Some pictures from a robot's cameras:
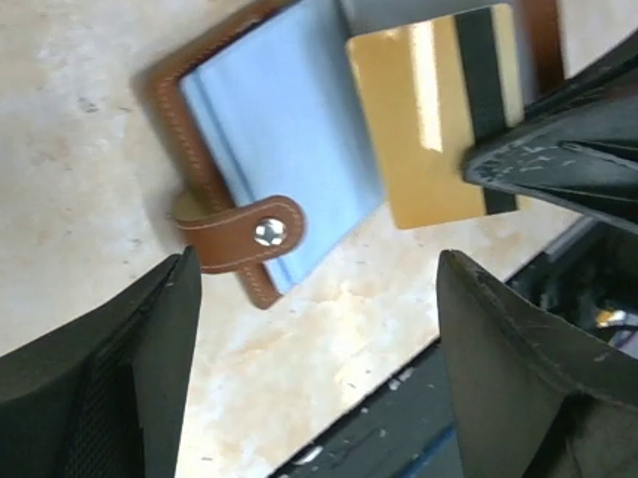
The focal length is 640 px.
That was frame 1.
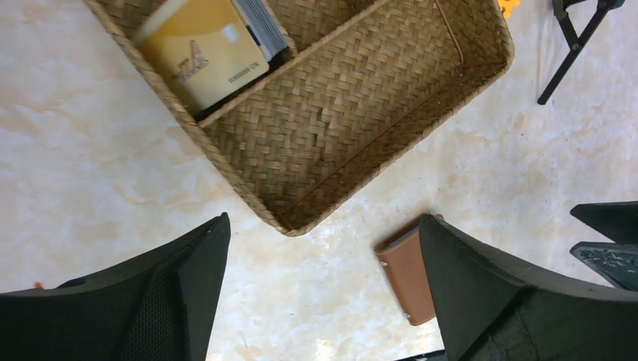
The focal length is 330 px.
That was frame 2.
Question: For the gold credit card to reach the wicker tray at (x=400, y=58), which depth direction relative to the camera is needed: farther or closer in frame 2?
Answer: farther

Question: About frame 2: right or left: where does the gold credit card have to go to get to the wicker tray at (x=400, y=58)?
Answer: right

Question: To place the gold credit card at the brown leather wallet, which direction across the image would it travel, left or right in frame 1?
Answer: left

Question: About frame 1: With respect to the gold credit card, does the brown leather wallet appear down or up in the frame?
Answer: down

